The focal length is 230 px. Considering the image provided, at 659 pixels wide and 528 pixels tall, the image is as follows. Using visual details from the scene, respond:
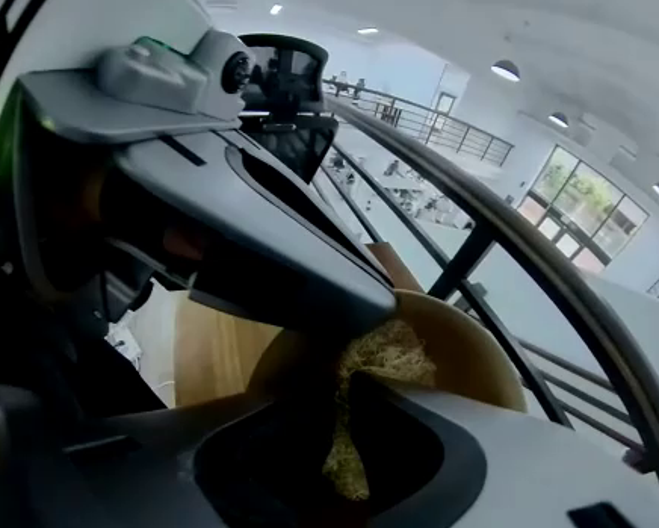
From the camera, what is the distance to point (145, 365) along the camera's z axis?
1052 millimetres

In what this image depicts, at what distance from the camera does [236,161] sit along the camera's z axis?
7.6 centimetres

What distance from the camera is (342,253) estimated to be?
0.279ft

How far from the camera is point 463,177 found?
1.672 feet

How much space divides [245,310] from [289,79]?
2.068 feet

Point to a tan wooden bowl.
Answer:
(476, 351)

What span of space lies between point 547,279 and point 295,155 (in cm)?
75.4

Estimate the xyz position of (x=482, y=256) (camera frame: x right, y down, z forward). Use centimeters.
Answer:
(38.4, -1.9, 49.6)

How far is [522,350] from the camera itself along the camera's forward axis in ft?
1.391

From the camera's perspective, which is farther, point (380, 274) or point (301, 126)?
point (301, 126)

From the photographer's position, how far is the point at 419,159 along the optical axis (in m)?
0.624

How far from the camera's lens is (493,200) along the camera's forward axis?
0.441m

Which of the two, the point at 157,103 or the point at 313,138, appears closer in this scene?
the point at 157,103

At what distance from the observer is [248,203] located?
65mm

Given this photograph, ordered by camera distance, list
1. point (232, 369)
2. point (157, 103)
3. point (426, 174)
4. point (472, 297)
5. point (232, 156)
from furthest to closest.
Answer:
1. point (426, 174)
2. point (472, 297)
3. point (232, 369)
4. point (232, 156)
5. point (157, 103)

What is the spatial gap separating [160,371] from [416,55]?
6107 millimetres

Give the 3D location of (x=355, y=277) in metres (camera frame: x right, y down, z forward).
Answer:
(0.009, 0.005, 0.080)

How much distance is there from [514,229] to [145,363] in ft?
5.666
